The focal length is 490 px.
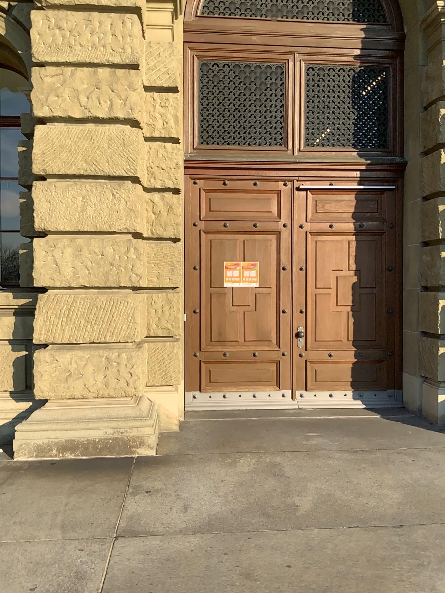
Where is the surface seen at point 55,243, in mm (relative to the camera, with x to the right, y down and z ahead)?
(-1490, -420, 4414)

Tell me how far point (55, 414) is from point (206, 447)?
1384 millimetres

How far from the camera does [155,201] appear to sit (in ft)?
16.2

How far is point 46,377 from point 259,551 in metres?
2.57

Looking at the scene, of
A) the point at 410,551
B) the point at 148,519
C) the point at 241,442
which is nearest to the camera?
the point at 410,551

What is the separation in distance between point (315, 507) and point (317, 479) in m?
0.48

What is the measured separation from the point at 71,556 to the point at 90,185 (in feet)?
9.83

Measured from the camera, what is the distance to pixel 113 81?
14.8ft

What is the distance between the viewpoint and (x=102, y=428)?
13.7 feet

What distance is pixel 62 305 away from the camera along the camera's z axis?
4.43 metres

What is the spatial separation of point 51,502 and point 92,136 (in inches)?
120

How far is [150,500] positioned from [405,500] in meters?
1.78

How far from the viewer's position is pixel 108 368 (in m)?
4.52

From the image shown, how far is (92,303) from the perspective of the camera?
14.7 ft

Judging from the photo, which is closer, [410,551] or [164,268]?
[410,551]

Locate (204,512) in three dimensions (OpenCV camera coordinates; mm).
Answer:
(-116, 1458, 3227)

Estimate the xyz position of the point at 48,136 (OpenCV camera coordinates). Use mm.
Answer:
(-1562, -1386, 4441)

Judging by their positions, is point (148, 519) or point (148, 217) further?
point (148, 217)

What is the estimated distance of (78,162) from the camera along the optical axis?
4.45 m

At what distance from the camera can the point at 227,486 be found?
3.62 meters

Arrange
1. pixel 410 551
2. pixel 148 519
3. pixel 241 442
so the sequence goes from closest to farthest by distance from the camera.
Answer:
pixel 410 551, pixel 148 519, pixel 241 442

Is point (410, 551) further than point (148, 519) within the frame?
No

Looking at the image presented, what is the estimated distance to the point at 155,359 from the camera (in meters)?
4.76
